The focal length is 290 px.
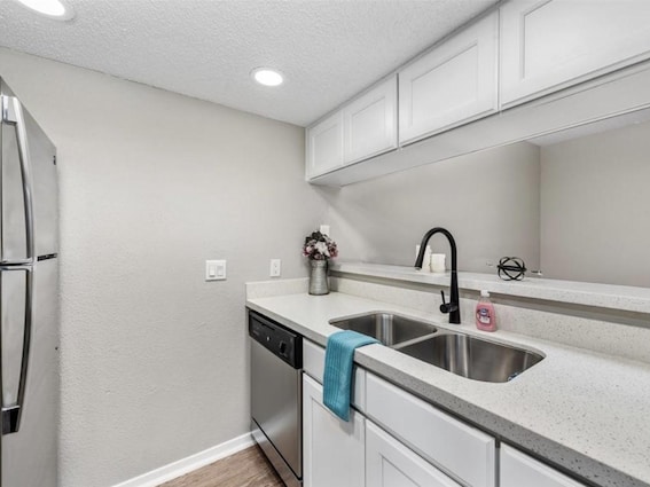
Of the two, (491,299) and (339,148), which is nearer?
(491,299)

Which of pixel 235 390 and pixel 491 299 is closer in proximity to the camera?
pixel 491 299

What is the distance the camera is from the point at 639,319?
948 mm

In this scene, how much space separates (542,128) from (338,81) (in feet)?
3.29

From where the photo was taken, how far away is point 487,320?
1.27 m

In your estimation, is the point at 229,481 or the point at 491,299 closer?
the point at 491,299

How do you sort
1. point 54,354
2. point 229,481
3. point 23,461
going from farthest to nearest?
point 229,481 → point 54,354 → point 23,461

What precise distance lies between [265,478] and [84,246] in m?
1.61

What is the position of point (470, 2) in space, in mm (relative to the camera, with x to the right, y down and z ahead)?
(532, -877, 1046)

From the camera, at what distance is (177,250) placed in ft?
5.71

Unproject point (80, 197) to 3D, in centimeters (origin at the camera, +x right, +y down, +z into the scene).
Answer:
(-123, -23, 149)

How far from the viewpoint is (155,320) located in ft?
5.50

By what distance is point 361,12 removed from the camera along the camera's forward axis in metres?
1.11

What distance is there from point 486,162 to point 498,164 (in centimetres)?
12

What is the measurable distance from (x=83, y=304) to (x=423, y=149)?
1.90 metres

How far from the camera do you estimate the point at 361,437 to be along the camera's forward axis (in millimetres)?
1061

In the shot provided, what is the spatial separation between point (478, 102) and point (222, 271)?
1644 mm

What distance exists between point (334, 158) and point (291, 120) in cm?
49

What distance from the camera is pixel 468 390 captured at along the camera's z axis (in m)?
0.78

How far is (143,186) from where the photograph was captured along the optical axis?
1649mm

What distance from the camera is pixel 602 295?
1.00m

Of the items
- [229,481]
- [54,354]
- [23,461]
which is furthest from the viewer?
[229,481]

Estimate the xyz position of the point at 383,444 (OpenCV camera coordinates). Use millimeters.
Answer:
(197, 672, 967)
